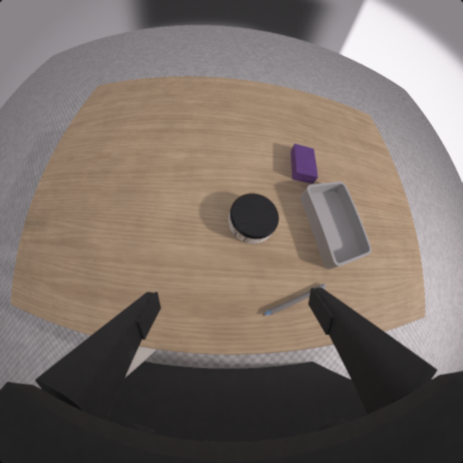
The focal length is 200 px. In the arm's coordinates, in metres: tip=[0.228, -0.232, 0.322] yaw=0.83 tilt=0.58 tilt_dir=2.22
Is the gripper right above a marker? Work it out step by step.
Marker: at (291, 302)
Where the gripper would land: (217, 300)
Offset right in the picture: about 0.122 m
Offset up in the picture: about -0.009 m
Picture right, in the arm's axes = (cos(yaw), sin(yaw)) = (cos(0.83), sin(0.83)) = (0.675, 0.738)
Picture up, in the arm's axes = (-sin(yaw), cos(yaw)) = (-0.738, 0.675)
Move = offset right * picture right + offset up * picture up = 0.122 * (0.675, 0.738) + (-0.009) * (-0.738, 0.675) = (0.089, 0.084) m
New position = tip + move = (0.228, -0.232) + (0.089, 0.084) = (0.317, -0.148) m
Length of the move = sqrt(0.089^2 + 0.084^2) = 0.122 m
Lined up (within 0.02 m)? 0.122 >= 0.02, so no
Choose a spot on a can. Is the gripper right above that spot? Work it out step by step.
Can: at (253, 218)
Where the gripper would land: (217, 300)
Offset right in the picture: about 0.057 m
Offset up in the picture: about 0.129 m
Picture right, in the arm's axes = (cos(yaw), sin(yaw)) = (cos(0.83), sin(0.83)) = (0.675, 0.738)
Picture up, in the arm's axes = (-sin(yaw), cos(yaw)) = (-0.738, 0.675)
Move = offset right * picture right + offset up * picture up = 0.057 * (0.675, 0.738) + 0.129 * (-0.738, 0.675) = (-0.057, 0.129) m
New position = tip + move = (0.228, -0.232) + (-0.057, 0.129) = (0.171, -0.103) m
Length of the move = sqrt((-0.057)^2 + 0.129^2) = 0.141 m
Lined up (within 0.02 m)? 0.141 >= 0.02, so no
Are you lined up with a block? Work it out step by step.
Block: at (303, 164)
Where the gripper would land: (217, 300)
Offset right in the picture: about 0.179 m
Offset up in the picture: about 0.262 m
Picture right, in the arm's axes = (cos(yaw), sin(yaw)) = (cos(0.83), sin(0.83)) = (0.675, 0.738)
Picture up, in the arm's axes = (-sin(yaw), cos(yaw)) = (-0.738, 0.675)
Move = offset right * picture right + offset up * picture up = 0.179 * (0.675, 0.738) + 0.262 * (-0.738, 0.675) = (-0.073, 0.309) m
New position = tip + move = (0.228, -0.232) + (-0.073, 0.309) = (0.155, 0.077) m
Length of the move = sqrt((-0.073)^2 + 0.309^2) = 0.318 m
Lined up (within 0.02 m)? 0.318 >= 0.02, so no
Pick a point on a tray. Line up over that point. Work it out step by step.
Tray: at (336, 224)
Where the gripper would land: (217, 300)
Offset right in the picture: about 0.244 m
Offset up in the picture: about 0.136 m
Picture right, in the arm's axes = (cos(yaw), sin(yaw)) = (cos(0.83), sin(0.83)) = (0.675, 0.738)
Picture up, in the arm's axes = (-sin(yaw), cos(yaw)) = (-0.738, 0.675)
Move = offset right * picture right + offset up * picture up = 0.244 * (0.675, 0.738) + 0.136 * (-0.738, 0.675) = (0.064, 0.272) m
New position = tip + move = (0.228, -0.232) + (0.064, 0.272) = (0.292, 0.040) m
Length of the move = sqrt(0.064^2 + 0.272^2) = 0.279 m
Lined up already (within 0.02 m)? 0.279 >= 0.02, so no
